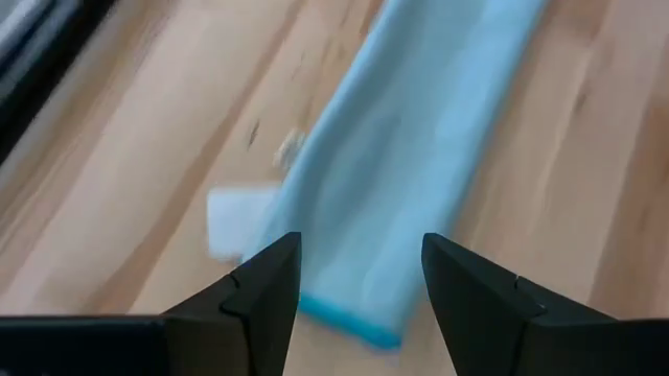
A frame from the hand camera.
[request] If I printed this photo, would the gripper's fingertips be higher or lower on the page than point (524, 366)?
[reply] higher
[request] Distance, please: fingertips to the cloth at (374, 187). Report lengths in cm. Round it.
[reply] 8cm
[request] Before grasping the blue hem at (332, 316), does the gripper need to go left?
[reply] yes
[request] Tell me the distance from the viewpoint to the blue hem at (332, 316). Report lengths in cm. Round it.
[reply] 17cm
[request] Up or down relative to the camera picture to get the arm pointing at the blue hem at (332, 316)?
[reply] down
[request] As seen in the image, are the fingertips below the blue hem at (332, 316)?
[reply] no
